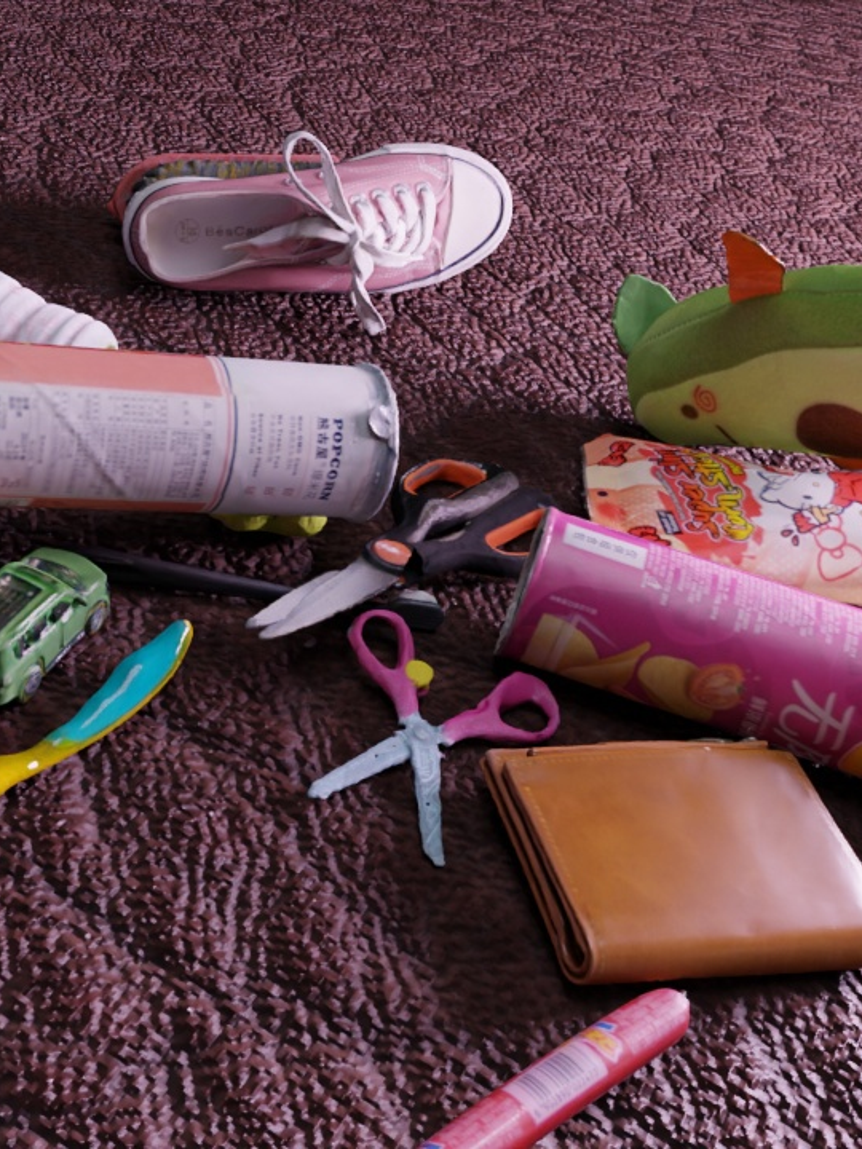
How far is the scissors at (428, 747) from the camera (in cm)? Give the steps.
Edge pixels: (347, 632), (553, 734)
True size across the line of sight ≈ 9.3 cm
Apparent size = √((553 - 347)² + (734 - 632)²) = 230 px
Focal length ≈ 1460 px
Depth = focal length · true size / apparent size = 1460 · 9.3 / 230 = 59.0 cm
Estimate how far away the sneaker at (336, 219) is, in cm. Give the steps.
Edge pixels: (111, 202), (502, 241)
True size across the line of sight ≈ 22.7 cm
Apparent size = √((502 - 111)² + (241 - 202)²) = 393 px
Depth = focal length · true size / apparent size = 1460 · 22.7 / 393 = 84.3 cm
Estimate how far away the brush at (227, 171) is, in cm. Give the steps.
Edge pixels: (108, 208), (319, 156)
True size across the line of sight ≈ 13.5 cm
Apparent size = √((319 - 108)² + (208 - 156)²) = 217 px
Depth = focal length · true size / apparent size = 1460 · 13.5 / 217 = 90.8 cm
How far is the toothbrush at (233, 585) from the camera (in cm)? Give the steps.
Edge pixels: (66, 549), (445, 612)
True size across the line of sight ≈ 16.9 cm
Apparent size = √((445 - 66)² + (612 - 549)²) = 384 px
Depth = focal length · true size / apparent size = 1460 · 16.9 / 384 = 64.3 cm
